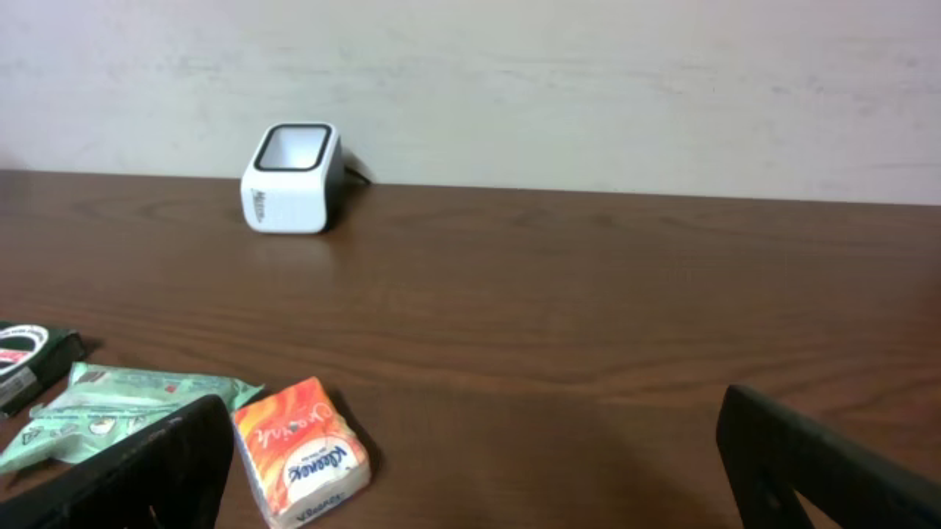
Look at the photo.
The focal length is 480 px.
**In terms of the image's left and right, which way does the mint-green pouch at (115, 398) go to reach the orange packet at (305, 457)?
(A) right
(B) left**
A

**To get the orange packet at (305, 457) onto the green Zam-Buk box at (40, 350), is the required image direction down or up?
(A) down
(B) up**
B

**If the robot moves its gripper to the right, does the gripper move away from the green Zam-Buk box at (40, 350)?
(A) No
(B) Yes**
B

